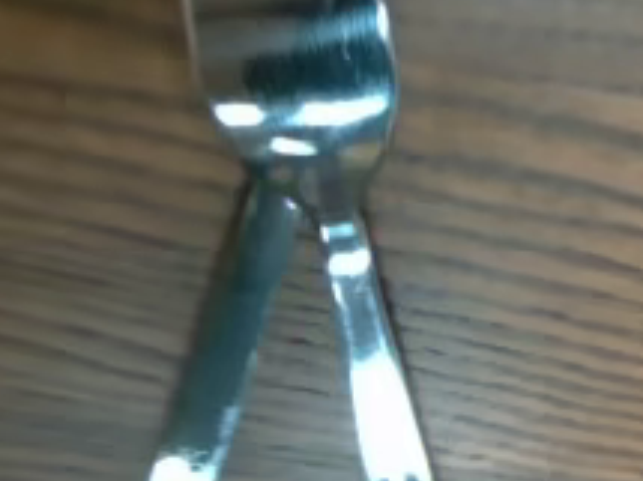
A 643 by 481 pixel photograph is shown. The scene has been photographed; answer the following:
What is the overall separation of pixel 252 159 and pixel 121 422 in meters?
0.06

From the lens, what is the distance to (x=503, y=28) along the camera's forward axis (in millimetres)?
143

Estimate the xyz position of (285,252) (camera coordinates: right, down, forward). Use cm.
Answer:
(-0.5, 0.2, 15.9)

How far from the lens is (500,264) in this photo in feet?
0.52

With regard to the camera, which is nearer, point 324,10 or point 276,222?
point 324,10

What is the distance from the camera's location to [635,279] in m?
0.16

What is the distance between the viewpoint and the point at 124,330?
0.17 m

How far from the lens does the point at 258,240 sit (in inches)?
6.21

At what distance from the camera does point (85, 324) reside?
0.546 ft

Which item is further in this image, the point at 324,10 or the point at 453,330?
the point at 453,330

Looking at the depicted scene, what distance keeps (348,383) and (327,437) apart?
0.039ft

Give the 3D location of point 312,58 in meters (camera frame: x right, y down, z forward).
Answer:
(-0.001, -0.024, 0.130)

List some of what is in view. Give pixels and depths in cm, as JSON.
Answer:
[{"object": "metal fork", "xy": [294, 55], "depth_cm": 13.0}]

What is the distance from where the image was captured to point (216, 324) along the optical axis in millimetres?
165

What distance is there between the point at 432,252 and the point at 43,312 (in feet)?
0.21

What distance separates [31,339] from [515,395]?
3.25 inches

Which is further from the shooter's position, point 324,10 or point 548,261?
point 548,261

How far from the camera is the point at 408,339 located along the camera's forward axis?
0.545 feet
